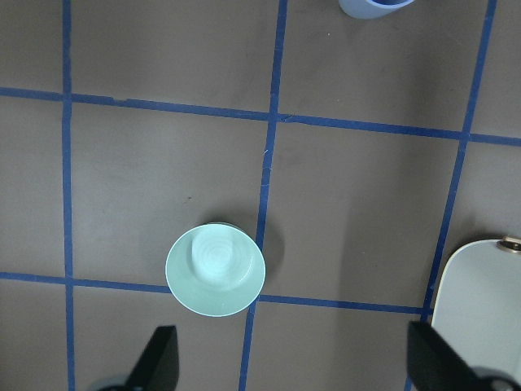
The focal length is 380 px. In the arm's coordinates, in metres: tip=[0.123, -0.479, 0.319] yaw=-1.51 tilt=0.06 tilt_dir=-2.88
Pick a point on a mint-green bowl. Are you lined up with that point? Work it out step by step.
Mint-green bowl: pixel (214, 269)
Spot straight below the gripper: (269, 198)
Error right in the picture ~ -0.074 m
Error up in the picture ~ -0.094 m
Picture right, in the arm's axes = (cos(yaw), sin(yaw)) = (cos(-1.51), sin(-1.51)) = (0.061, -0.998)
Picture up, in the arm's axes = (-sin(yaw), cos(yaw)) = (0.998, 0.061)
Move = error right * picture right + error up * picture up = -0.074 * (0.061, -0.998) + (-0.094) * (0.998, 0.061) = (-0.098, 0.068) m
New position = tip + move = (0.123, -0.479) + (-0.098, 0.068) = (0.025, -0.411) m
Distance to move = sqrt((-0.098)**2 + 0.068**2) = 0.119 m
Lined up (within 0.02 m)? 0.119 >= 0.02, so no
